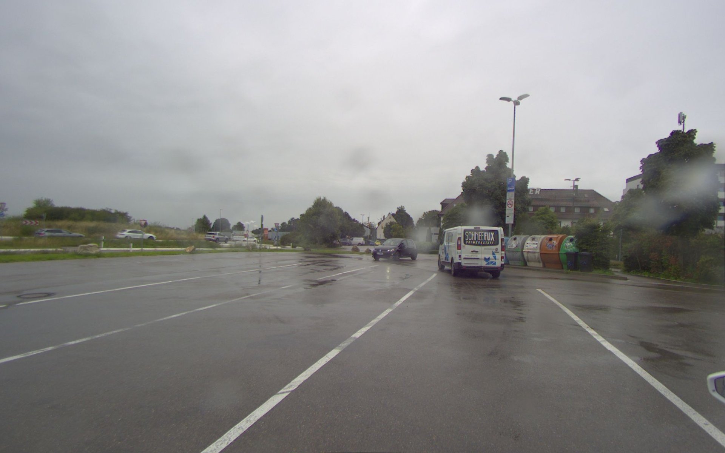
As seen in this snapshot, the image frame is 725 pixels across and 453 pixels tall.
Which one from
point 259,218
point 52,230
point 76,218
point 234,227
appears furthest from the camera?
point 76,218

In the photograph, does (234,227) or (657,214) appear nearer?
(657,214)

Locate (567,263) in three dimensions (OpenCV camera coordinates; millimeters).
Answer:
(9771, 1586, 17936)

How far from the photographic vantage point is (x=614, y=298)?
9.35 metres

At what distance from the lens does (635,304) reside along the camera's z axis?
8568 mm

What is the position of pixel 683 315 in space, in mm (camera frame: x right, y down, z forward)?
(6333, 1652, 7394)

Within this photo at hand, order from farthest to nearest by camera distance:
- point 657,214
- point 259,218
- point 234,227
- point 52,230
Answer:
1. point 234,227
2. point 52,230
3. point 259,218
4. point 657,214

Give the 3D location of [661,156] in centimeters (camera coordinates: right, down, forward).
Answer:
(1499, -353, 1880)

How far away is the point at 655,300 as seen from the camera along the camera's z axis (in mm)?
9279

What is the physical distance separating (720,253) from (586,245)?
15.1 feet

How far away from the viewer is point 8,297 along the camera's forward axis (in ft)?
25.3

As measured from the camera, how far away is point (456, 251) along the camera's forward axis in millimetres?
14007

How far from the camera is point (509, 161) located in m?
23.8

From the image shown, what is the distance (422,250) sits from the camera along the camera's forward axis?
53.5 m

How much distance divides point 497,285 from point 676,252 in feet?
31.9

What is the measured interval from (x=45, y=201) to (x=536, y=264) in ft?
268

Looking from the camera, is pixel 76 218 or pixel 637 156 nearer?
pixel 637 156

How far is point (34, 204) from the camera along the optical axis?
6377 cm

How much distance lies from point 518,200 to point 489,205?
8.18 feet

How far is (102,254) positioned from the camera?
59.6ft

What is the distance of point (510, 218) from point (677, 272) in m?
8.96

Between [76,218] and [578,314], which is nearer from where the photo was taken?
[578,314]

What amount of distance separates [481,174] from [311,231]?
61.4ft
